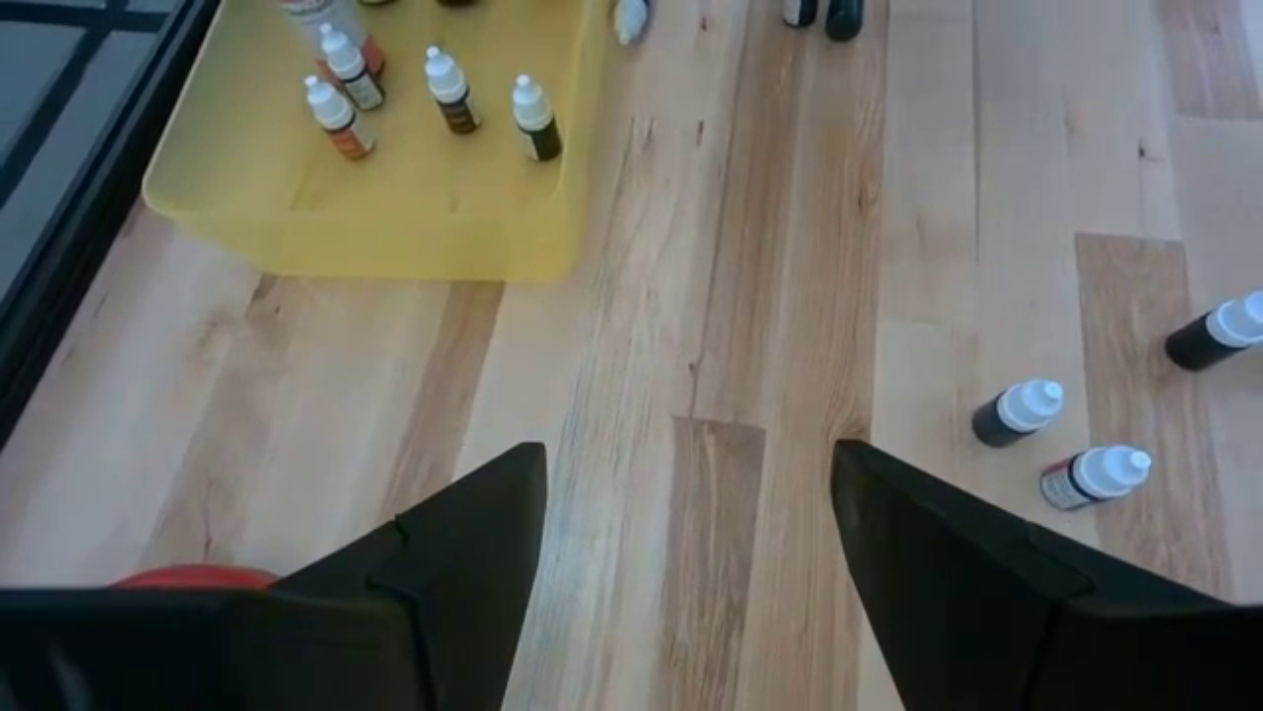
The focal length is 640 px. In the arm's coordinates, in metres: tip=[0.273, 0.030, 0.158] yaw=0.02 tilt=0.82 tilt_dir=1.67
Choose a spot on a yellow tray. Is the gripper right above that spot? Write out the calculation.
Yellow tray: at (340, 230)
Going straight down, the gripper lands at: (697, 593)
Offset right in the picture ≈ -0.145 m
Offset up in the picture ≈ 0.142 m
Picture right, in the arm's axes = (cos(yaw), sin(yaw)) = (cos(0.02), sin(0.02)) = (1.000, 0.020)
Picture up, in the arm's axes = (-sin(yaw), cos(yaw)) = (-0.020, 1.000)
Move = offset right · picture right + offset up · picture up = -0.145 · (1.000, 0.020) + 0.142 · (-0.020, 1.000) = (-0.148, 0.139) m
Target = tip + move = (0.273, 0.030) + (-0.148, 0.139) = (0.125, 0.169) m
Distance to move = √((-0.148)² + 0.139²) = 0.203 m
Lined up (within 0.02 m)? 0.203 ≥ 0.02, so no
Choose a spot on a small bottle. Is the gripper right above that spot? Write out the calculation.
Small bottle: at (1094, 476)
Going straight down, the gripper lands at: (697, 593)
Offset right in the picture ≈ 0.142 m
Offset up in the picture ≈ 0.032 m
Picture right, in the arm's axes = (cos(yaw), sin(yaw)) = (cos(0.02), sin(0.02)) = (1.000, 0.020)
Picture up, in the arm's axes = (-sin(yaw), cos(yaw)) = (-0.020, 1.000)
Move = offset right · picture right + offset up · picture up = 0.142 · (1.000, 0.020) + 0.032 · (-0.020, 1.000) = (0.141, 0.035) m
Target = tip + move = (0.273, 0.030) + (0.141, 0.035) = (0.414, 0.065) m
Distance to move = √(0.141² + 0.035²) = 0.145 m
Lined up (within 0.02 m)? 0.145 ≥ 0.02, so no
